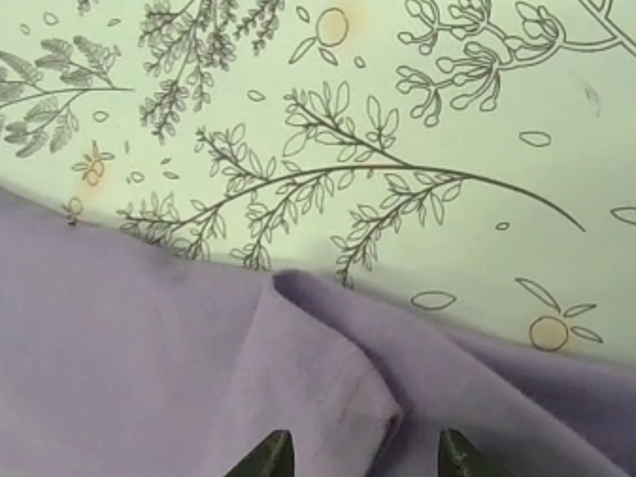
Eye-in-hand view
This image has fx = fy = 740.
Query: In this wrist-cam shot, is the cloth located at (x=6, y=381) on the left or the right side of the fingers? Use a full sentence.
Result: Relative to my fingers, the cloth located at (x=6, y=381) is on my left.
Query: Along the gripper's axis, how far is the cloth located at (x=6, y=381) ahead of the jaws? Use a full sentence.
Result: The gripper's remaining advance to be level with the cloth located at (x=6, y=381) is 3.0 inches.
